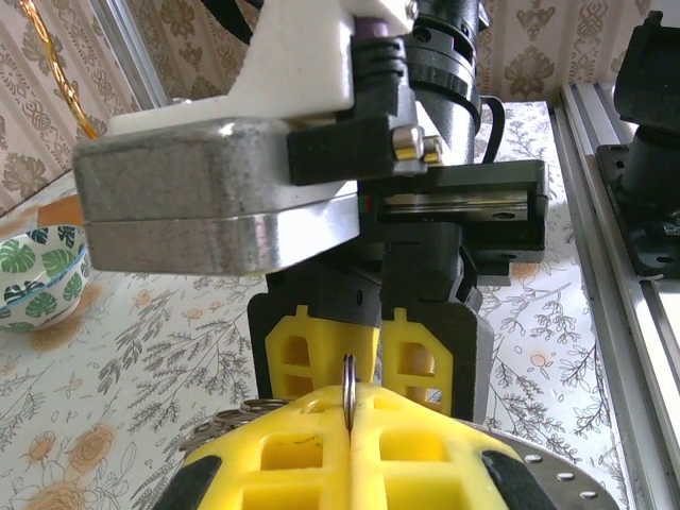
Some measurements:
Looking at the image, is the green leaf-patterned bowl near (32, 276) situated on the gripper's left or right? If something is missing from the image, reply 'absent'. left
